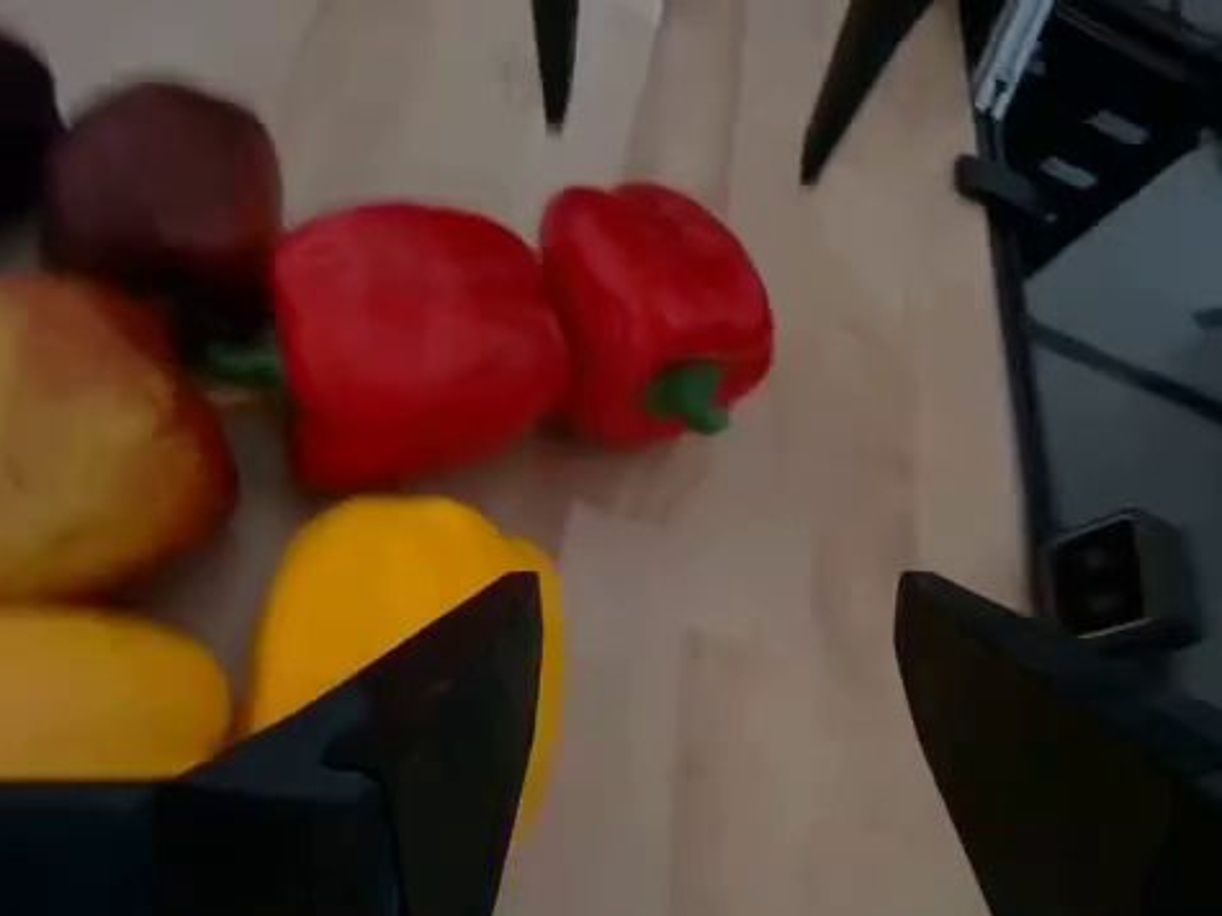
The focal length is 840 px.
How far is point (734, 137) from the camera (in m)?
0.395
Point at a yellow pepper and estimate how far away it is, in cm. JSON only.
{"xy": [392, 557], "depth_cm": 18.4}
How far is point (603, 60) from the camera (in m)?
0.383
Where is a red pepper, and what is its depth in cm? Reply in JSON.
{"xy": [649, 268], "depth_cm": 24.2}
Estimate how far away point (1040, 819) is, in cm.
7.5
